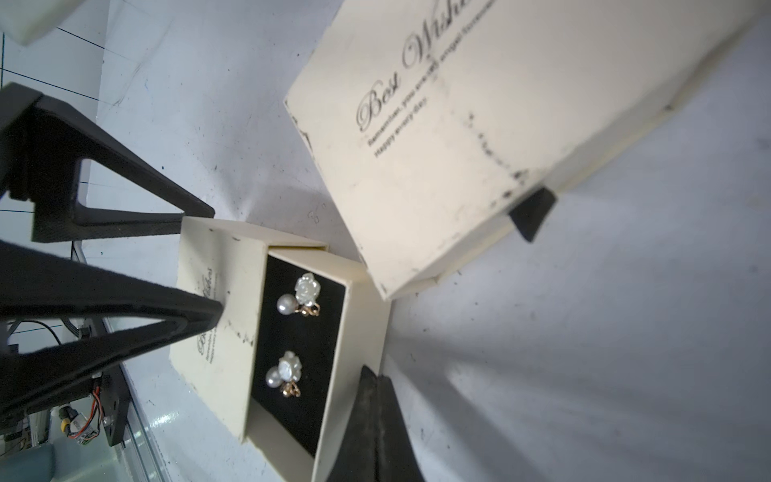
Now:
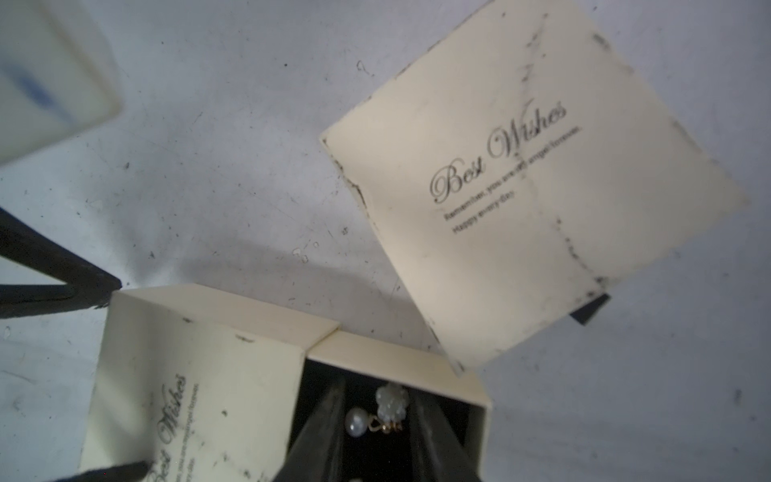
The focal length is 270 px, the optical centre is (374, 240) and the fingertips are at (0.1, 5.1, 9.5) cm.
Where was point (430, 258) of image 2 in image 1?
[359, 186]
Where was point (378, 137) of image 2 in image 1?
[319, 85]
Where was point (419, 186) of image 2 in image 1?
[348, 120]
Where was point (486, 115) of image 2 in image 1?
[400, 26]
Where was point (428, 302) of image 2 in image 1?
[358, 229]
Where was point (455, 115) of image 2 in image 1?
[376, 38]
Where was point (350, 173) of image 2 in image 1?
[302, 124]
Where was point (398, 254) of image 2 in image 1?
[335, 187]
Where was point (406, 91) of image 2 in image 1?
[339, 32]
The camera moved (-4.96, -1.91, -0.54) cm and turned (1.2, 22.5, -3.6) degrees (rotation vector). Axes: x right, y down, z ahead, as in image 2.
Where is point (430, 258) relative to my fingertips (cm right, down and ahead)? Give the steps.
In image 1: (359, 186)
Lens distortion: small
Corrected for the turn = (359, 186) rotated by (-1.2, -22.5, 3.6) degrees = (248, 182)
Disparity in x = 248 - 430 = -182 px
Pixels from centre = 248 - 374 = -126 px
Depth = (focal length * move right - pixels from centre * move ahead) / disparity = (270 * (-4.96) - (-126) * (-0.54)) / (-182) = (-1339.2 - 68.04) / (-182) = -1407.24 / (-182) = 7.7 cm
Right of the camera = (x - centre x) * depth / focal length = (430 - 374) * 7.7 / 270 = 1.6 cm
Down from the camera = (y - centre y) * depth / focal length = (258 - 240) * 7.7 / 270 = 0.5 cm
From the fingertips = (right, down, depth) - fingertips = (1.6, 0.5, 7.7) - (0.1, 5.1, 9.5) = (1.5, -4.6, -1.8) cm
Would the fingertips close on that exact spot? no
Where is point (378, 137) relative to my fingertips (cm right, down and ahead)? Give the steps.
In image 1: (319, 85)
Lens distortion: small
Corrected for the turn = (319, 85) rotated by (-1.2, -22.5, 3.6) degrees = (206, 60)
Disparity in x = 206 - 378 = -172 px
Pixels from centre = 206 - 374 = -168 px
Depth = (focal length * move right - pixels from centre * move ahead) / disparity = (270 * (-4.96) - (-168) * (-0.54)) / (-172) = (-1339.2 - 90.72) / (-172) = -1429.92 / (-172) = 8.3 cm
Right of the camera: about 0.1 cm
Down from the camera: about -2.9 cm
From the fingertips = (right, down, depth) - fingertips = (0.1, -2.9, 8.3) - (0.1, 5.1, 9.5) = (0.0, -8.0, -1.2) cm
Would the fingertips close on that exact spot? no
